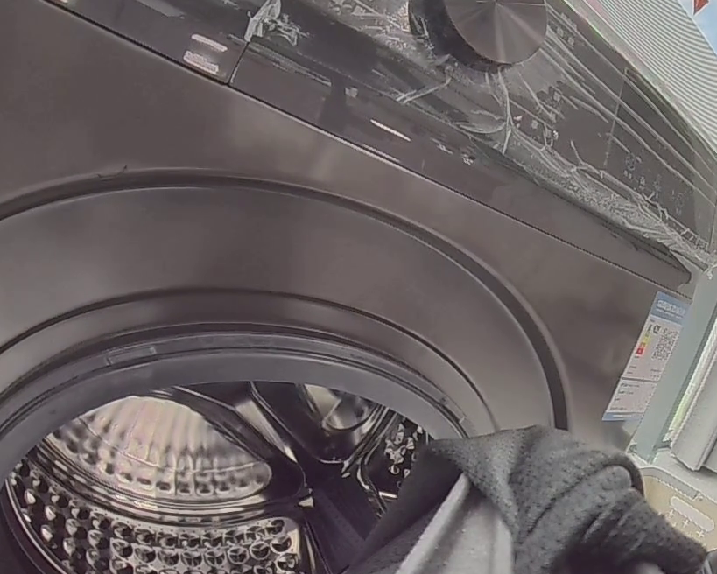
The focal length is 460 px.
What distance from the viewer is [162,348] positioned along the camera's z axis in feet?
0.64

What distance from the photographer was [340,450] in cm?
62.5

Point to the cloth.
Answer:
[551, 500]

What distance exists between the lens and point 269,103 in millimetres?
165

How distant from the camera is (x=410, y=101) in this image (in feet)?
0.58

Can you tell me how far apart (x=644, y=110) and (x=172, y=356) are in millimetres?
283

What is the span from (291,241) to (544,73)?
0.14 metres

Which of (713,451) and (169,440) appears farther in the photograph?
(713,451)

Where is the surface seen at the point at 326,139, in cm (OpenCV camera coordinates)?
(-1.4, -5.6, 17.6)

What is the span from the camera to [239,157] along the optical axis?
0.17 meters

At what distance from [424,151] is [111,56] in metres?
0.13

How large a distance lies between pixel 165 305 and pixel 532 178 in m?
0.18

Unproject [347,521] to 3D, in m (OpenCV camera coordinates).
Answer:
(-0.024, 0.269, 0.521)

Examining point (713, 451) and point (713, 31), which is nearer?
point (713, 31)

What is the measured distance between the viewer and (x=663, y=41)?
112.5 cm

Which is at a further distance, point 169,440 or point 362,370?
point 169,440

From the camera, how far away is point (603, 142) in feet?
0.70

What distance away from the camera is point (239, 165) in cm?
17.2
